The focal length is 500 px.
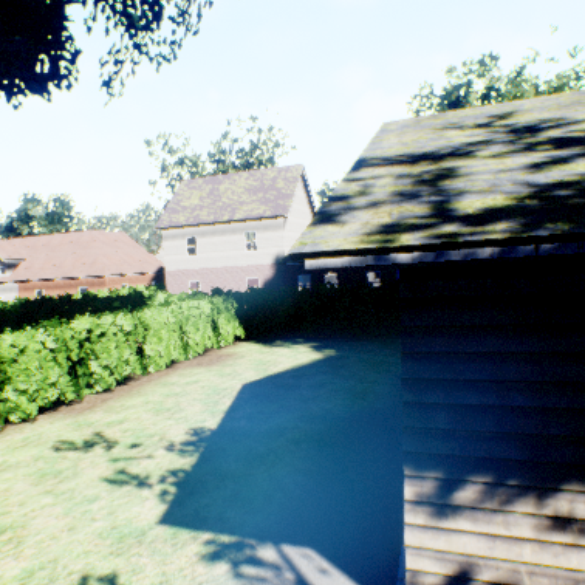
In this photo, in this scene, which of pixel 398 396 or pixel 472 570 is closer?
pixel 472 570

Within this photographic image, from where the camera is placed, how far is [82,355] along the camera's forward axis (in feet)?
45.2

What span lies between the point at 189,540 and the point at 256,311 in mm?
17389

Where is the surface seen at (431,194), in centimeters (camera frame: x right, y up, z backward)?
(107, 76, -418)

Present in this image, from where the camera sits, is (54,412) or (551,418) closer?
(551,418)

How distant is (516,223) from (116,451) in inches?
341

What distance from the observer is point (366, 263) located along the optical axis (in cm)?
332

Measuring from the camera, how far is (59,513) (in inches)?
271

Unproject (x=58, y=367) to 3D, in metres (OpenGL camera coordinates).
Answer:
(-6.31, -2.03, -12.54)

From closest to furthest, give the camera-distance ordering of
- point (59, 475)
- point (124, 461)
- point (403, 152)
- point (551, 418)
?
point (551, 418) < point (403, 152) < point (59, 475) < point (124, 461)

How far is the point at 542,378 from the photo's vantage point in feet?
13.9

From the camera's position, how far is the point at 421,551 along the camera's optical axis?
459 centimetres

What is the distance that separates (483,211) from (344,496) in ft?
17.3

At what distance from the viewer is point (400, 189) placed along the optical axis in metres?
4.51

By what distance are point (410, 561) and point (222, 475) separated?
425 cm

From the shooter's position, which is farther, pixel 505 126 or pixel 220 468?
pixel 220 468

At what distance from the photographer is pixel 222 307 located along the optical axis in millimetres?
20935

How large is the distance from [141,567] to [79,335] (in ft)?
31.0

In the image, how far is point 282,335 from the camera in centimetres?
2330

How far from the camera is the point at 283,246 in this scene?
37334 millimetres

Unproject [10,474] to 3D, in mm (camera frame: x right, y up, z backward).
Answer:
(-5207, -3353, -8339)

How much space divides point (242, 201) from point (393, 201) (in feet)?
119

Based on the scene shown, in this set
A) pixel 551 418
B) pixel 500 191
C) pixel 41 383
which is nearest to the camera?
pixel 500 191
